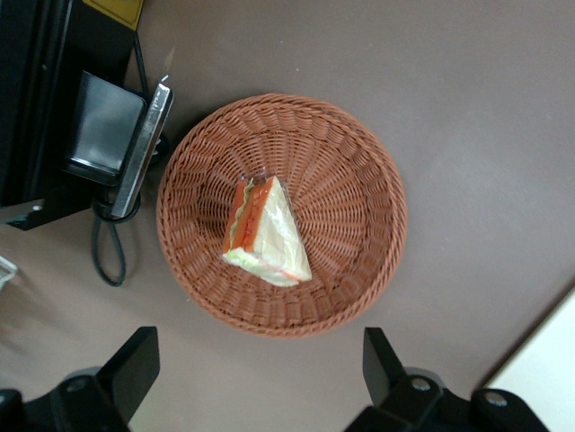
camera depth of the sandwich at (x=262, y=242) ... 34.2 centimeters
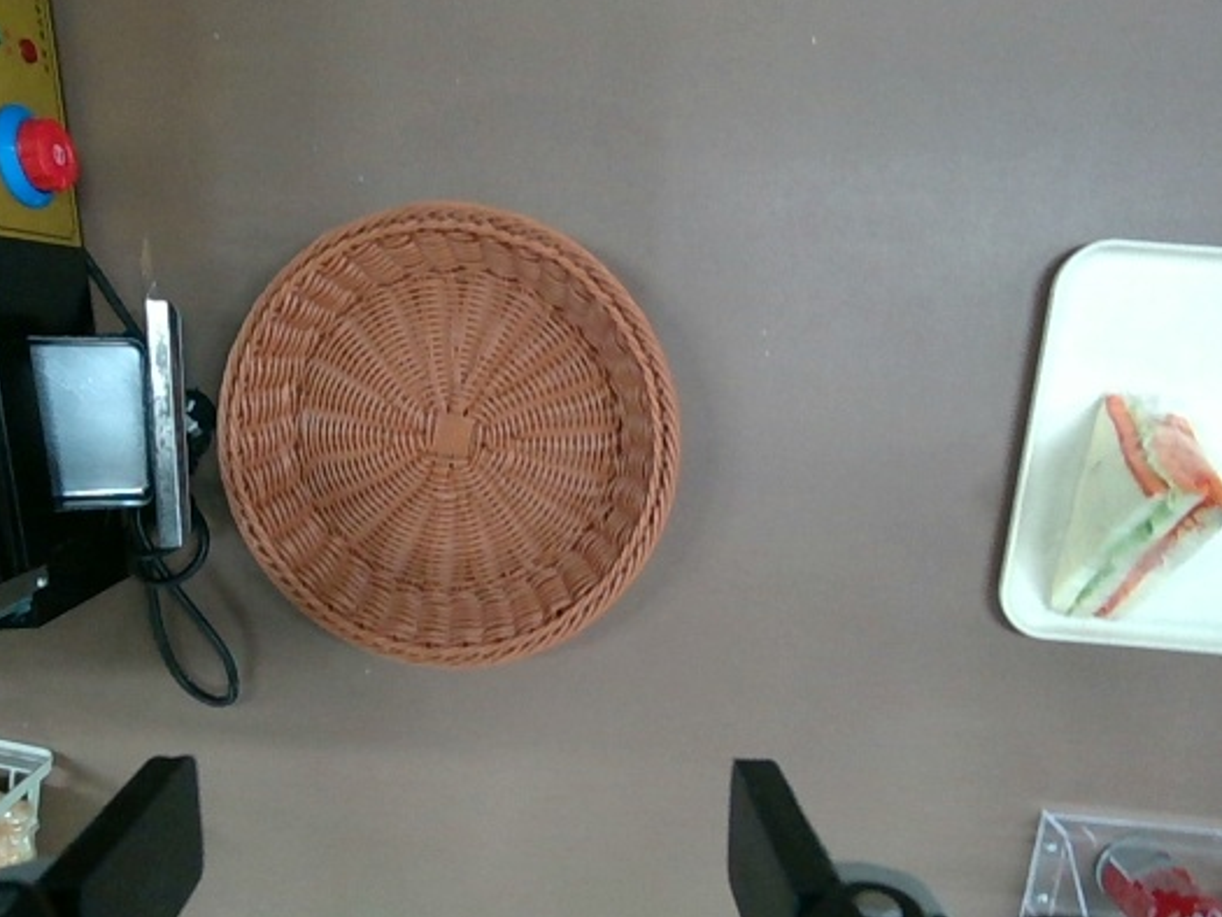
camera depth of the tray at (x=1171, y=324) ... 58.0 centimeters
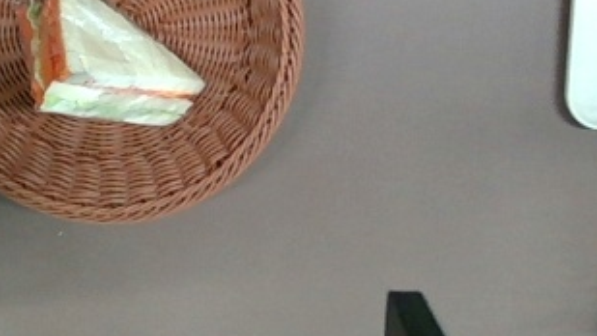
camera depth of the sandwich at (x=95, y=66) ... 49.3 centimeters
